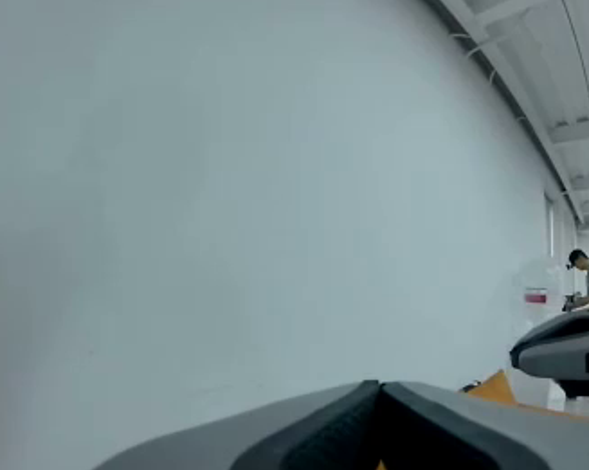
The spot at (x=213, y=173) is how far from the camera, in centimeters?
about 65.2 centimeters

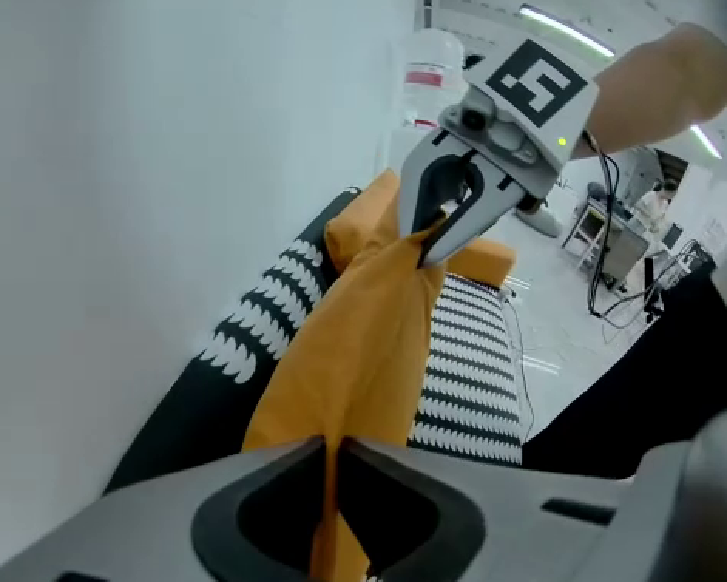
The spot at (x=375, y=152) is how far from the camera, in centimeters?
about 112.0 centimeters

